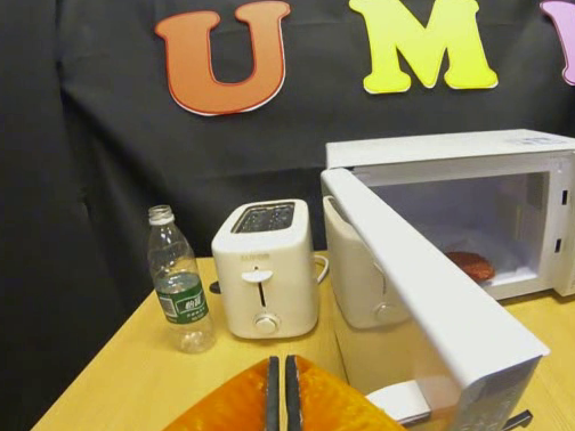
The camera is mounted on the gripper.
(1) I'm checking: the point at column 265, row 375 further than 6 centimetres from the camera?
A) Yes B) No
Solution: A
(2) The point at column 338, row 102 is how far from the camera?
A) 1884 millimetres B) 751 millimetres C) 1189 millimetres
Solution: B
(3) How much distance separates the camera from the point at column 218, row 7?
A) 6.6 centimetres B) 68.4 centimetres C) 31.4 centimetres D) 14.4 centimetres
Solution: B
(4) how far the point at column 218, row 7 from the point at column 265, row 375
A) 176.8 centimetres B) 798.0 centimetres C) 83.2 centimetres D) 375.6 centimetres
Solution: C
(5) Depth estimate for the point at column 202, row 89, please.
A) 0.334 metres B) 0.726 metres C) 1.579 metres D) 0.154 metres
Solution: B
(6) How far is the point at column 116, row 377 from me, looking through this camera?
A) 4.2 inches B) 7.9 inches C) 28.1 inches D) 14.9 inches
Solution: D
